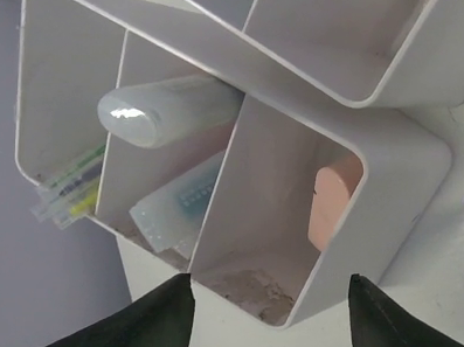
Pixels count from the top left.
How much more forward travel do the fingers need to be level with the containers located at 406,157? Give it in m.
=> 0.052 m
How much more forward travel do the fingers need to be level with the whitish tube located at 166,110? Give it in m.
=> 0.031 m
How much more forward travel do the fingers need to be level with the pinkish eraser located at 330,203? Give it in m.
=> 0.054 m
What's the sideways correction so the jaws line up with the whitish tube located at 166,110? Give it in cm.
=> 3.0 cm to the left
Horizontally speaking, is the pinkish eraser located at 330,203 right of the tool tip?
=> yes
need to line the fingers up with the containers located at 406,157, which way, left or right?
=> right
